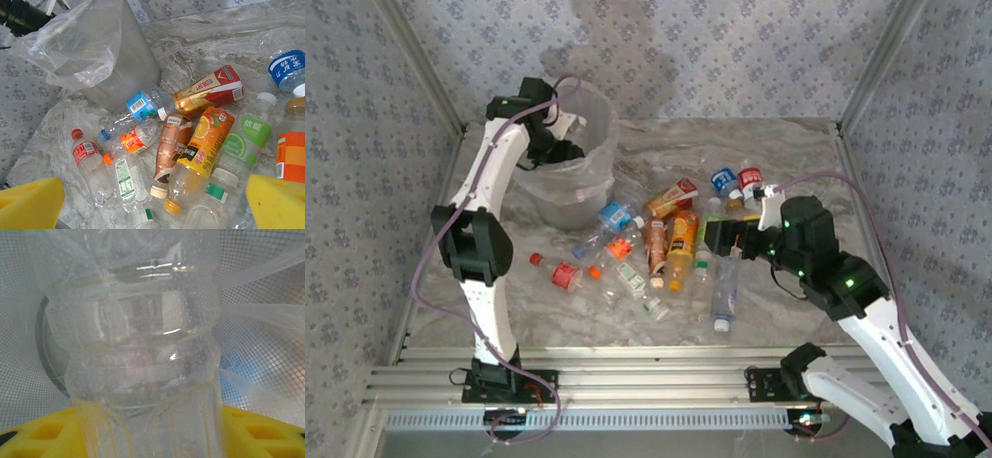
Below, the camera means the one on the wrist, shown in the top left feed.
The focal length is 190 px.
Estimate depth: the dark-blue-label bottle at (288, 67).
0.323 meters.
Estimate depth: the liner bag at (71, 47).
0.299 meters.
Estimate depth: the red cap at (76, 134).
0.520 meters.
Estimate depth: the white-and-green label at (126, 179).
0.360 meters.
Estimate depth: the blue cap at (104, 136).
0.472 meters.
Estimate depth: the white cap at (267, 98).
0.332 meters.
